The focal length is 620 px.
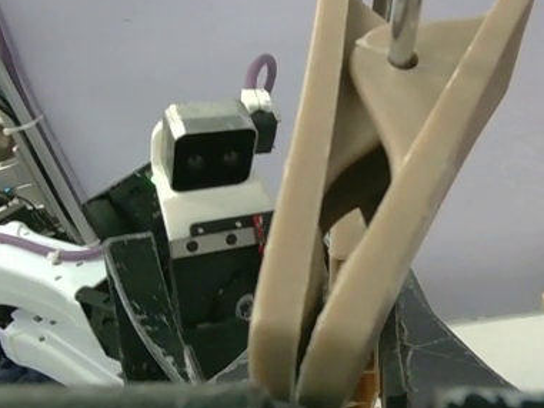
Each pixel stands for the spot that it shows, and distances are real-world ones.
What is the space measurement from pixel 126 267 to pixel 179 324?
0.113ft

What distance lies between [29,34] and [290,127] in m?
0.318

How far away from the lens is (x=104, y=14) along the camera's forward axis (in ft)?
2.369

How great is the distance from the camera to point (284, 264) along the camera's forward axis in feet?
0.248

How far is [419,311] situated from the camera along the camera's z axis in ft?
0.338

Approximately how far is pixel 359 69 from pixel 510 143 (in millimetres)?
635

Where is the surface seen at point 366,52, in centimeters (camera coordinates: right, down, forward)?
(1.6, -2.5, 10.0)

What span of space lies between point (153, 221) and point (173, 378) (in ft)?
0.391

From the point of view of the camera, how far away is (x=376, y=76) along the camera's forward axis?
0.096 m

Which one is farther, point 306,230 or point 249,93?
point 249,93

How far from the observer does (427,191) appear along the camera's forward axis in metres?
0.078

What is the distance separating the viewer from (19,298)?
1.809 ft

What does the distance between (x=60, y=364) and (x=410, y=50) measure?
1.812ft

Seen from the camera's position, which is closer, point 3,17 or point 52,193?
point 3,17

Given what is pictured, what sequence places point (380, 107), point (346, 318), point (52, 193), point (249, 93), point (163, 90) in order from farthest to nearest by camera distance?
1. point (52, 193)
2. point (163, 90)
3. point (249, 93)
4. point (380, 107)
5. point (346, 318)

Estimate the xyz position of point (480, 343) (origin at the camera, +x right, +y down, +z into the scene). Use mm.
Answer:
(245, 164, 695)

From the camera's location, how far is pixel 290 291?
0.073 m

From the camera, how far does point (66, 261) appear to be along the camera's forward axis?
0.515 metres

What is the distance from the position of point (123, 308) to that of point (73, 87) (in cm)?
55.4

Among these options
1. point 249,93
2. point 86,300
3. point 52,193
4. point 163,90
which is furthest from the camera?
point 52,193

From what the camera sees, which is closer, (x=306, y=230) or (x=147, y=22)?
(x=306, y=230)

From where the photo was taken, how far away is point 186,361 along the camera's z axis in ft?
0.891

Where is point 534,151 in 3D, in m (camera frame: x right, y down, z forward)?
(0.302, -0.060, 0.672)
